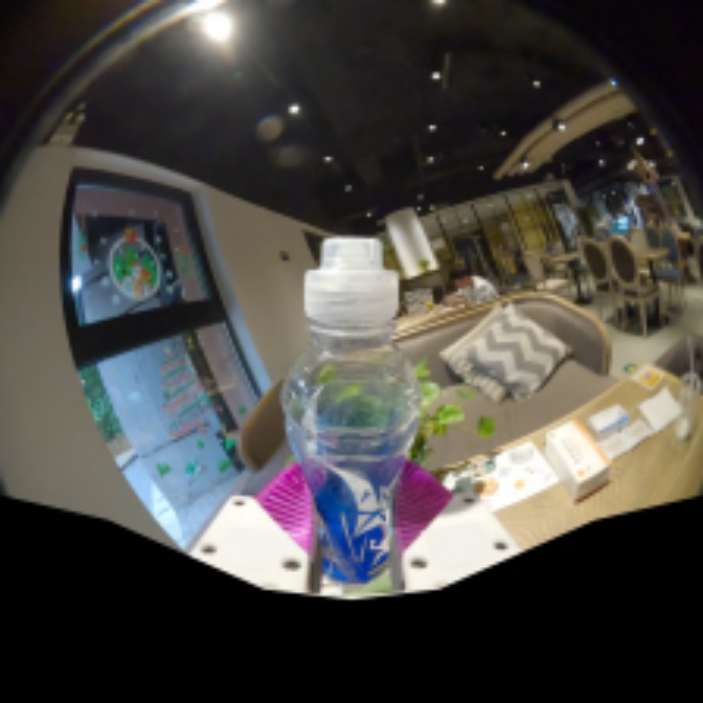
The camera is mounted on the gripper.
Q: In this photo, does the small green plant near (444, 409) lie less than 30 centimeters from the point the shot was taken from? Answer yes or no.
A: No
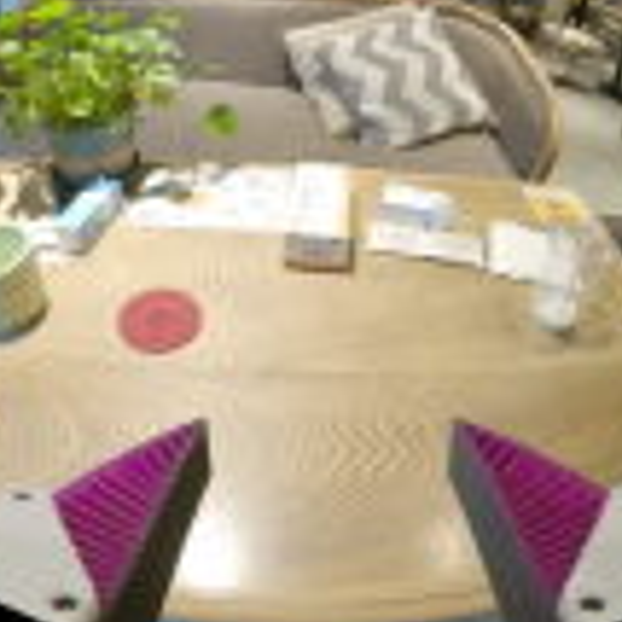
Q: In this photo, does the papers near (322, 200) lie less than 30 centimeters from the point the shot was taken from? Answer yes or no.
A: No
